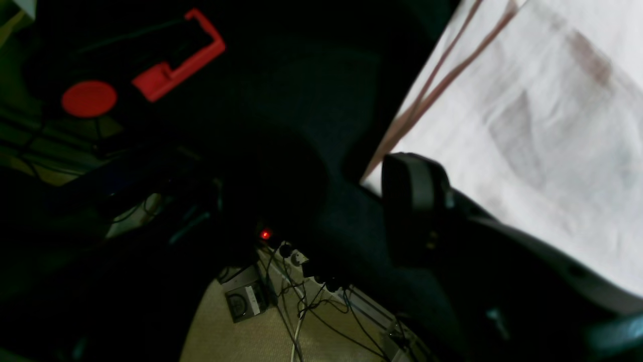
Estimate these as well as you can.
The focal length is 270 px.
camera depth of the point at column 438, row 103: 0.15 m
depth at the point at column 413, row 287: 0.15 m
viewer distance to the point at column 187, row 61: 0.16 m
the point at column 205, row 333 camera distance: 0.83 m
lens-to-point at column 353, row 217 distance: 0.15 m
the point at column 233, row 346 distance from lens: 0.81 m
